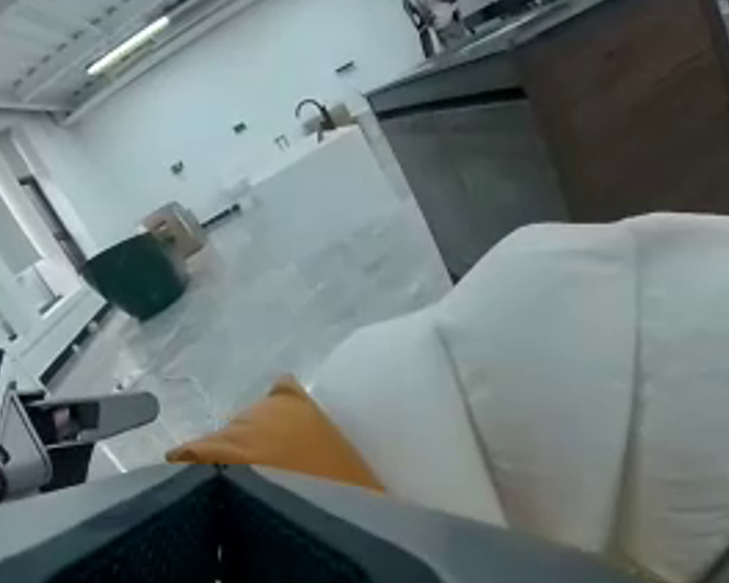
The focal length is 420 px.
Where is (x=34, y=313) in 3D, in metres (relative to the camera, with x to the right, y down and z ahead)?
(-2.890, 0.251, 2.937)

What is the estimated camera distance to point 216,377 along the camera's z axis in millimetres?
1783

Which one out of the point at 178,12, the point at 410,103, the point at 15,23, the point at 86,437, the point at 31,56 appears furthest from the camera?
the point at 178,12

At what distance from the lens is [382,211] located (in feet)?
8.564

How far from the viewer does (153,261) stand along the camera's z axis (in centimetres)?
290.6

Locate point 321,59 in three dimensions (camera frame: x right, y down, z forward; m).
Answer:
(-0.383, -2.768, 4.605)

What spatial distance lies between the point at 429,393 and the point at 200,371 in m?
1.630

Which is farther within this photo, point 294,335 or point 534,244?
point 294,335

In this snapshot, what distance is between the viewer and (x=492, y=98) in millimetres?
664

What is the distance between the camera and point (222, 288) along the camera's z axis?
2929 millimetres

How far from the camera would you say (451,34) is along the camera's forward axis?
4.036 meters

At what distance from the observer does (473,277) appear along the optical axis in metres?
0.554

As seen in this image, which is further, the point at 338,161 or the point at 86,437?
the point at 338,161

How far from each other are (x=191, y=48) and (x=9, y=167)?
101.05 inches

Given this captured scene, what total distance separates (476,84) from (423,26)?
13.626 ft

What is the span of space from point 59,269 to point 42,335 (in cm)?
115.4

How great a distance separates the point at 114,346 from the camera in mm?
2878
